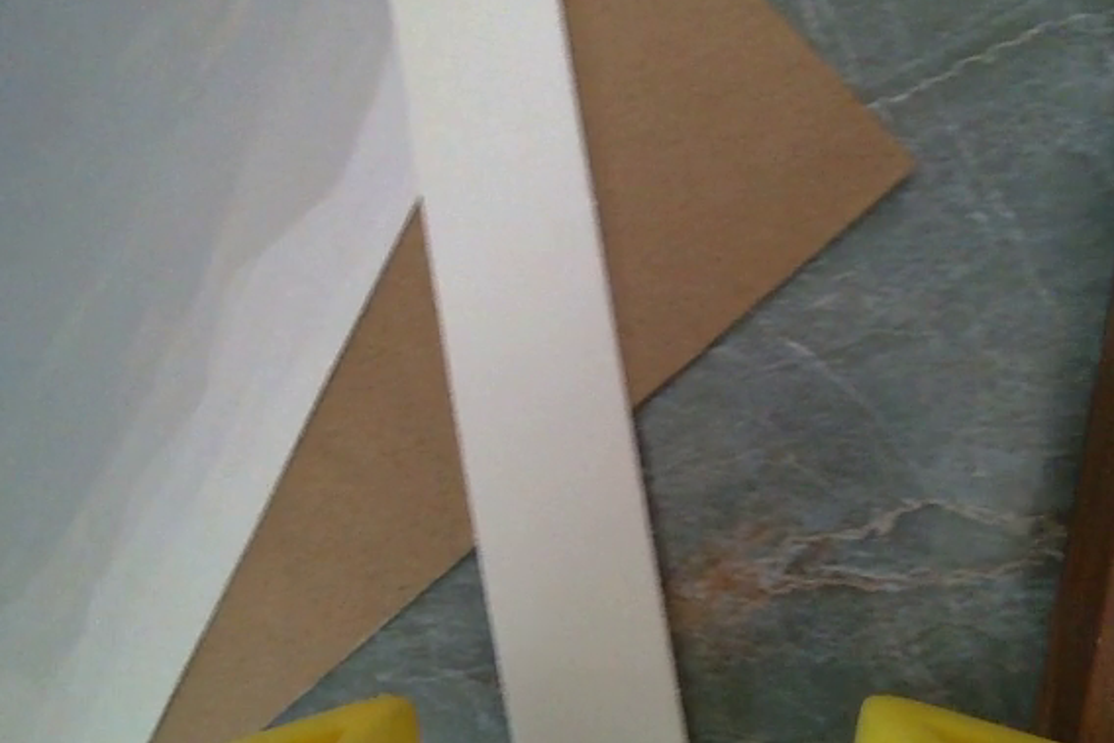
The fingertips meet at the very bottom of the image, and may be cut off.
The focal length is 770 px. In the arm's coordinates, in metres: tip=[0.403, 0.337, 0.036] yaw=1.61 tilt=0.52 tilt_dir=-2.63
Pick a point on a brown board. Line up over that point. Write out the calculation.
Brown board: pixel (734, 157)
Spot straight below the gripper: (664, 698)
Gap right in the picture ≈ 0.010 m
Gap up in the picture ≈ 0.074 m
Picture right, in the arm's axes = (cos(yaw), sin(yaw)) = (cos(1.61), sin(1.61)) = (-0.039, 0.999)
Picture up, in the arm's axes = (-sin(yaw), cos(yaw)) = (-0.999, -0.039)
Move = gap right × picture right + gap up × picture up = 0.010 × (-0.039, 0.999) + 0.074 × (-0.999, -0.039) = (-0.074, 0.007) m
Target = tip + move = (0.403, 0.337) + (-0.074, 0.007) = (0.329, 0.344) m
Distance to move = √((-0.074)² + 0.007²) = 0.074 m
Lined up before the move (within 0.02 m)? 0.074 ≥ 0.02, so no
